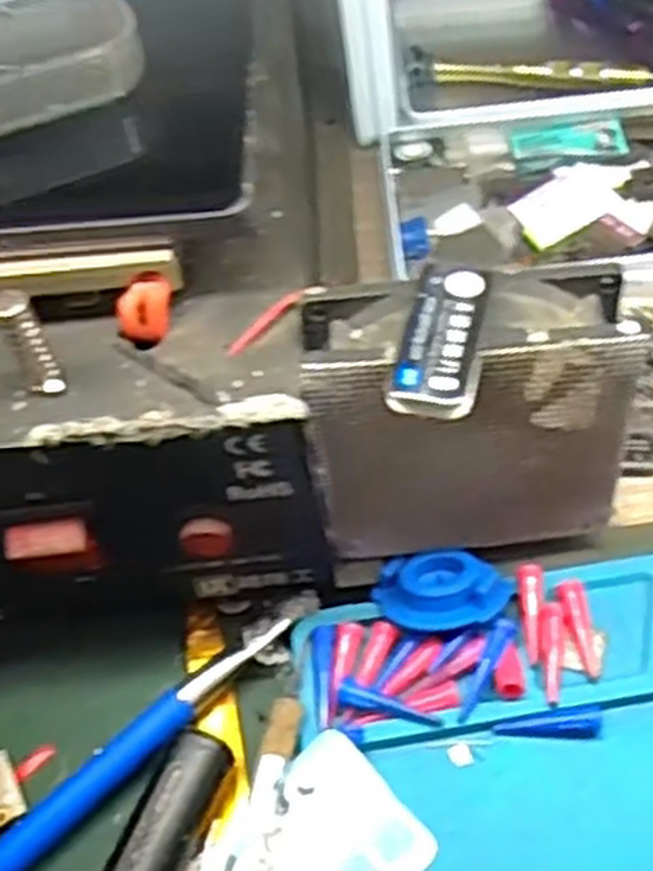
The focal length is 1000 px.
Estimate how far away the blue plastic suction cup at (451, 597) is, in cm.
27.7
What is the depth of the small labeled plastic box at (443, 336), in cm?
22.9
